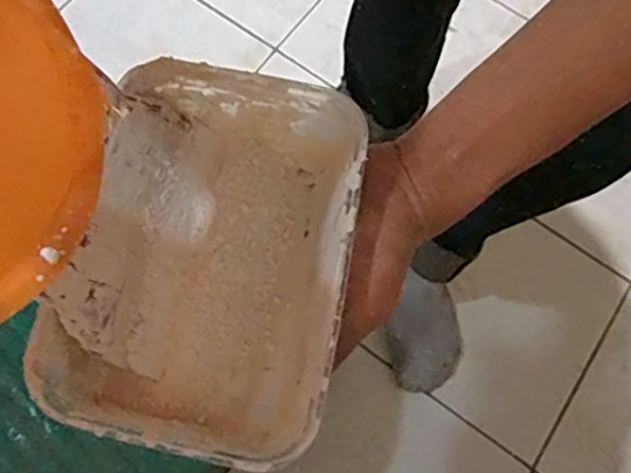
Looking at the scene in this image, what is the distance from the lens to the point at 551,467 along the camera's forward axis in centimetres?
82.4

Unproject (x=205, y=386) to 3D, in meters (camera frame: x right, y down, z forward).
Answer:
(-0.049, 0.066, 0.283)

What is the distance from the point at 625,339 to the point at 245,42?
65.5 centimetres

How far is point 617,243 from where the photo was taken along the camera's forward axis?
3.125 ft

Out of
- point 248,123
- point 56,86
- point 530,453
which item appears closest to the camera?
point 56,86

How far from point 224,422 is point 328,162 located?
0.444 feet

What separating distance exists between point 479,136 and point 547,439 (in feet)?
2.070

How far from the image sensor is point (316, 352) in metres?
0.268

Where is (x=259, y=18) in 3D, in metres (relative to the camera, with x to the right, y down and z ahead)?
(-0.088, -0.330, 0.985)

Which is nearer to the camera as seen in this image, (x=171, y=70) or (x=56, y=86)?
(x=56, y=86)

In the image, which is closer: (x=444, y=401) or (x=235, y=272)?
(x=235, y=272)

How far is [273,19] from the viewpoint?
3.226 feet

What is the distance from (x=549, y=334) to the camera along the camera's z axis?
89.5 centimetres

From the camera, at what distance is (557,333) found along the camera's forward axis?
2.942 feet

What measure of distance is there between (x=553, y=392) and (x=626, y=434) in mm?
93

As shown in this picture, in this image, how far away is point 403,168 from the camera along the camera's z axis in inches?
12.71

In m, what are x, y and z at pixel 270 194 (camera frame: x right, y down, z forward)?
(-0.023, -0.021, 0.320)

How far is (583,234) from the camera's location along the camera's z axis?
3.140ft

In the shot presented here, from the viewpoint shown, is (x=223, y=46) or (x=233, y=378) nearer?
(x=233, y=378)

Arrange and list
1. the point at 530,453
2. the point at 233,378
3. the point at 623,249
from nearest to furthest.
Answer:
the point at 233,378 → the point at 530,453 → the point at 623,249

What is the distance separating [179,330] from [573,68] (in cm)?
20.7

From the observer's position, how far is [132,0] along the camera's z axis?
96.8 centimetres

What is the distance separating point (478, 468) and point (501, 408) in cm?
8.0
